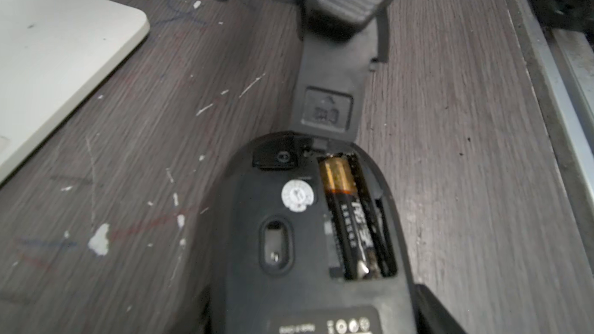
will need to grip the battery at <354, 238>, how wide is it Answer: Looks like 10 millimeters.
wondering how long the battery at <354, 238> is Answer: About 37 millimeters, I think.
